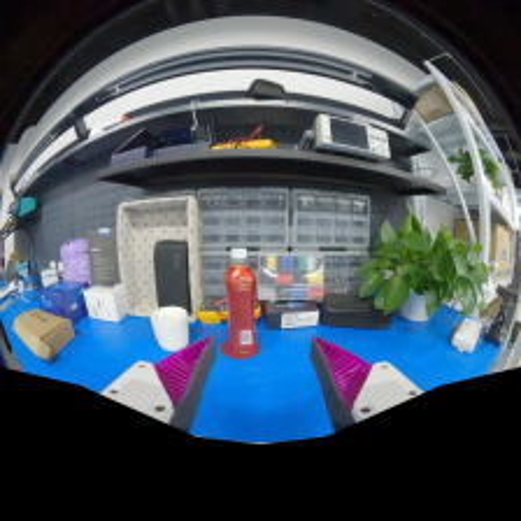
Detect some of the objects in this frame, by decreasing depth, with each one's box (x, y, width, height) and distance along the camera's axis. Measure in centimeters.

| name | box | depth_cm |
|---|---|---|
| clear plastic drawer cabinet | [293, 191, 77, 58] | 61.2 |
| clear plastic drawer cabinet | [198, 188, 90, 61] | 60.1 |
| clear plastic drawer cabinet | [258, 251, 109, 49] | 58.1 |
| beige pegboard tray | [116, 195, 84, 126] | 56.7 |
| black case | [154, 240, 39, 74] | 51.6 |
| black case | [321, 293, 74, 37] | 49.8 |
| white box | [84, 284, 44, 37] | 46.6 |
| red bottle | [221, 249, 39, 109] | 37.1 |
| white cup | [151, 307, 37, 44] | 36.5 |

